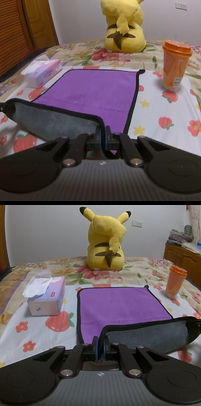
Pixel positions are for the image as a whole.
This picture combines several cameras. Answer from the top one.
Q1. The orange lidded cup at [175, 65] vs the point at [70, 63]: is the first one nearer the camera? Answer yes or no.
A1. Yes

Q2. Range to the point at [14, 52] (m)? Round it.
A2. Roughly 0.66 m

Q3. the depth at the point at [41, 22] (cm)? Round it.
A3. Roughly 128 cm

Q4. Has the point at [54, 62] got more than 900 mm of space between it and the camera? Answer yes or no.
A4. No

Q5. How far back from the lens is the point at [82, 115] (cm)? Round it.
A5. Roughly 15 cm

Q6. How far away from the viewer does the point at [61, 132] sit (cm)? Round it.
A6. Roughly 16 cm

